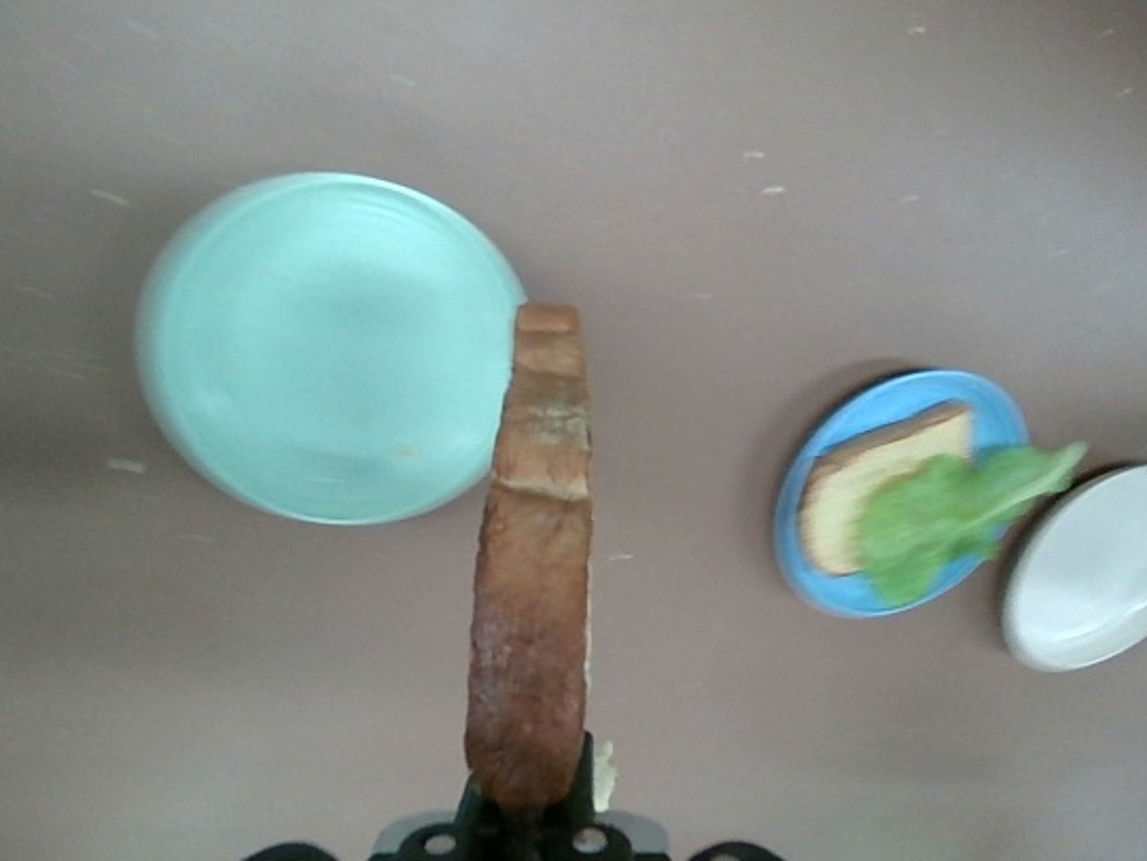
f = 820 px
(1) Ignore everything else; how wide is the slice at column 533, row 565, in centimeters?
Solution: It's about 1.8 cm across.
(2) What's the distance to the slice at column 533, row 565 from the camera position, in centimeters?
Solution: Depth: 13.4 cm.
